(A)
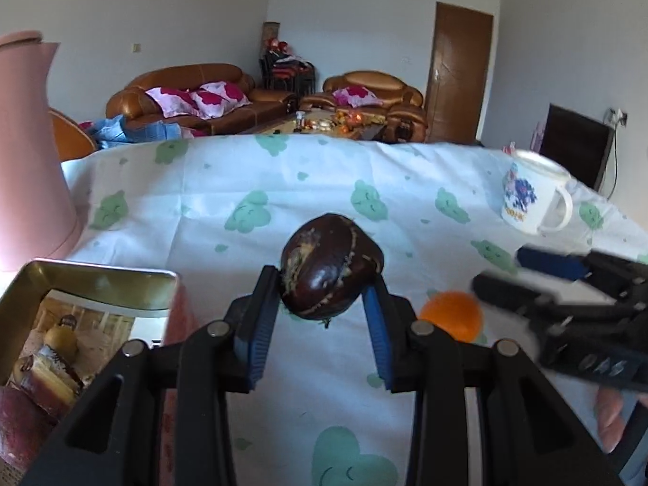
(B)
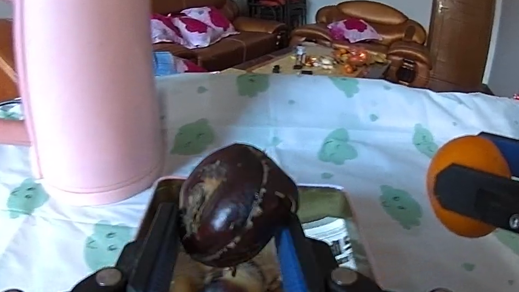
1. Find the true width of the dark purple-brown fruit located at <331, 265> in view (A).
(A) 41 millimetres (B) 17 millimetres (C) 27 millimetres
(A)
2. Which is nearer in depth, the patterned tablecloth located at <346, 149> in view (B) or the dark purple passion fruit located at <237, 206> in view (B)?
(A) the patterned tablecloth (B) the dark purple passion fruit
(B)
